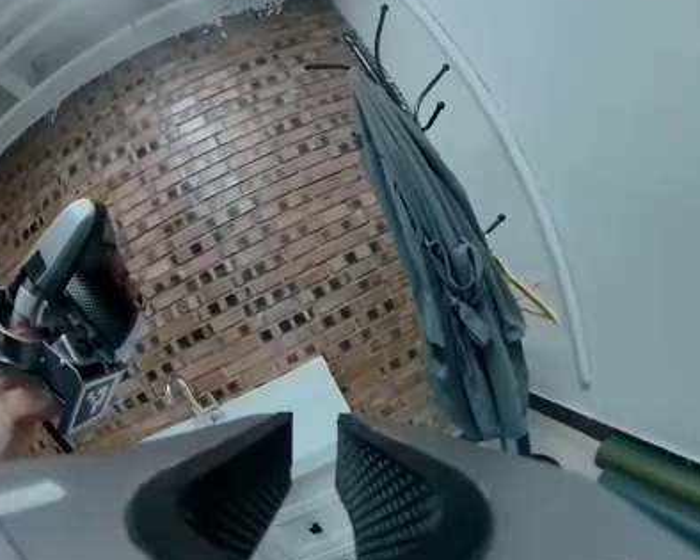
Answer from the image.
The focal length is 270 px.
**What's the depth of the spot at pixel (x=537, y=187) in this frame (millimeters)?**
798 millimeters

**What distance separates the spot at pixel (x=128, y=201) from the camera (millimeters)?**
849 millimeters

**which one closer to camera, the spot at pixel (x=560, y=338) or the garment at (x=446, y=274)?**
the garment at (x=446, y=274)

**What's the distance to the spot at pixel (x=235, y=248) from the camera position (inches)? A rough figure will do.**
38 inches

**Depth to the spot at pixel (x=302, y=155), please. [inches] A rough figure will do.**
40 inches

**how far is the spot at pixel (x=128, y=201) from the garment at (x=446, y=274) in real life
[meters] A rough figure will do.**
1.17 meters

